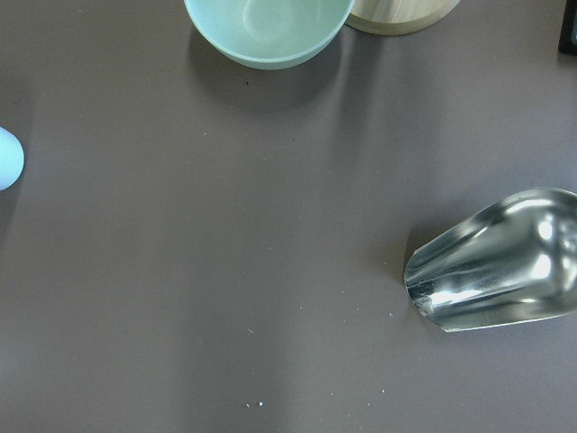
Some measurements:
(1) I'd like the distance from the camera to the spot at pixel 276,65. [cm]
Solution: 32.4
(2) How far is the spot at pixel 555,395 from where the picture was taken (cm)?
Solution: 34.3
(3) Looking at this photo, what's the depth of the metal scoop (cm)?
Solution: 33.1
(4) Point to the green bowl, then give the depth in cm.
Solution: 270,28, 36.8 cm
